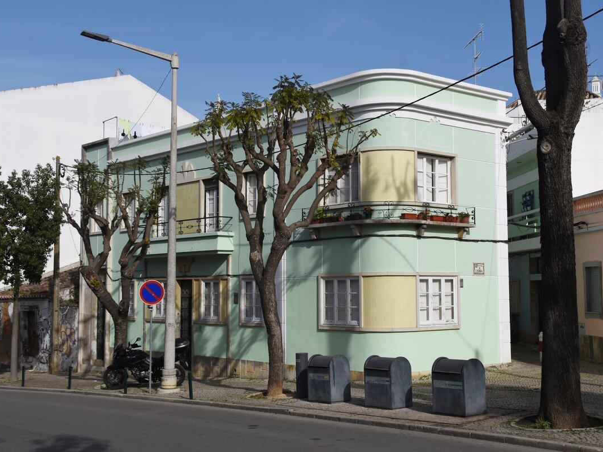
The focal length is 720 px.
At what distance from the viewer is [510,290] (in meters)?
26.4

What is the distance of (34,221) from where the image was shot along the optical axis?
77.0 ft

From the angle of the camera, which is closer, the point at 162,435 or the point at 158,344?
the point at 162,435

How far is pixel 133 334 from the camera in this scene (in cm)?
2462

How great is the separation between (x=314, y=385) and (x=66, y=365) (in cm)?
1682

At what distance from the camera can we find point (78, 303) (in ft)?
90.8

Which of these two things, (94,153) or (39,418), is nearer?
(39,418)

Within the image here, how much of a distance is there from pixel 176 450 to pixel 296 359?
522 cm

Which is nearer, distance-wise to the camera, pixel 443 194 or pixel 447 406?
pixel 447 406

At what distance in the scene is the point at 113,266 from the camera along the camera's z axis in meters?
25.9

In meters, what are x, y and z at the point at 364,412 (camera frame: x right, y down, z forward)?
(1.10, 3.28, 12.58)

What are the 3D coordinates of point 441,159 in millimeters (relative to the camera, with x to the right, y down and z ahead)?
(3547, -1687, 18145)

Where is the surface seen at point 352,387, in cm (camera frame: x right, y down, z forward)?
(116, 369, 1637)

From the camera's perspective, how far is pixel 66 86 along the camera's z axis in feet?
117

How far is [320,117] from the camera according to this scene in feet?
49.7

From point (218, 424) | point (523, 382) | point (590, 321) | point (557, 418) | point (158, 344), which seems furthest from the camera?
point (158, 344)

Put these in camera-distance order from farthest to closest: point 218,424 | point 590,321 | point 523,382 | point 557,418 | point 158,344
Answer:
point 158,344 > point 590,321 > point 523,382 > point 218,424 > point 557,418

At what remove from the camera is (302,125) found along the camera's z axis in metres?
19.1

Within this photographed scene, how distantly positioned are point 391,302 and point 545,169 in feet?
22.5

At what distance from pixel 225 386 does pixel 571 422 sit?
9835 mm

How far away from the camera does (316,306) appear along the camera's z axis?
18340 mm

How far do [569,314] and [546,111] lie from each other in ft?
10.1

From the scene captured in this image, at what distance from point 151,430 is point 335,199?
27.4ft
